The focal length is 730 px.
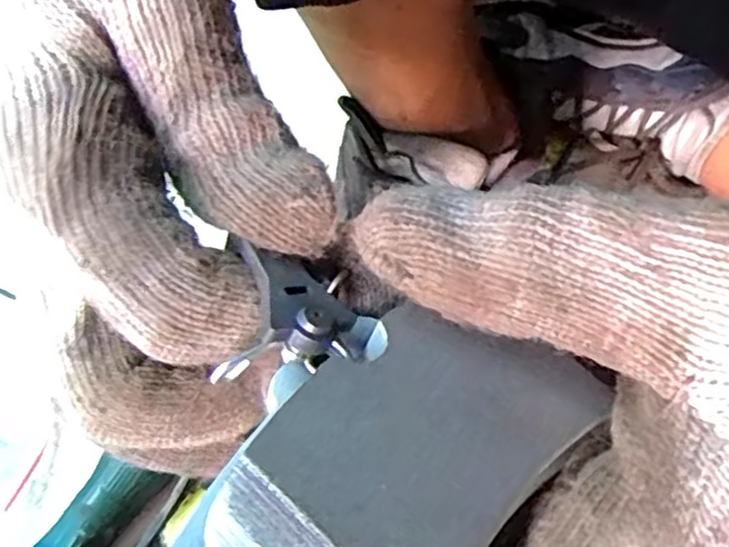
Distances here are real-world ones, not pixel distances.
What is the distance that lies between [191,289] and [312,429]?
35 mm

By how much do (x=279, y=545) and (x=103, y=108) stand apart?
0.089 m

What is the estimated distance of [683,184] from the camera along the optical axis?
424mm

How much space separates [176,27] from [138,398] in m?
0.077

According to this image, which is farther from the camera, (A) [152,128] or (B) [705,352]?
(A) [152,128]

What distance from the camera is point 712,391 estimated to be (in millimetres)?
119

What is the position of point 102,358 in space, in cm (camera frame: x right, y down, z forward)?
(-5.6, 1.8, 15.1)

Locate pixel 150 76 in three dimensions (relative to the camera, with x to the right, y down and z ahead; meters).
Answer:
(-0.043, -0.040, 0.145)

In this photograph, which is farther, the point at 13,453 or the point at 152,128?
the point at 13,453

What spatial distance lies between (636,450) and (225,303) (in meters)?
0.074

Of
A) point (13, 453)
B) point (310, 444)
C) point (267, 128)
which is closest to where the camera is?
point (310, 444)

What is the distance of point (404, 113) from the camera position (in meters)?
0.269

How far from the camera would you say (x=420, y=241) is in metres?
0.126

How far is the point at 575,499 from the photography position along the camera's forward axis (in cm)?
12.0

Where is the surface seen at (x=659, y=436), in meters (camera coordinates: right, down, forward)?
(0.046, 0.026, 0.119)

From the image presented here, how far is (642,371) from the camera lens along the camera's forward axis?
4.86 inches

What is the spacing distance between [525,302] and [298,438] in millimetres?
45

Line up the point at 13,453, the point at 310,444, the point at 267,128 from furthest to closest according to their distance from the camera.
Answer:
1. the point at 13,453
2. the point at 267,128
3. the point at 310,444

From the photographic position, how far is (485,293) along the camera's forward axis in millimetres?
127

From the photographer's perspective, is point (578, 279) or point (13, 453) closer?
point (578, 279)

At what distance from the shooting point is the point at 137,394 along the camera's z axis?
0.152m

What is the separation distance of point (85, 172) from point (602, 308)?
0.095 meters

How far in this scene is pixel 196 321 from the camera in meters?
0.132
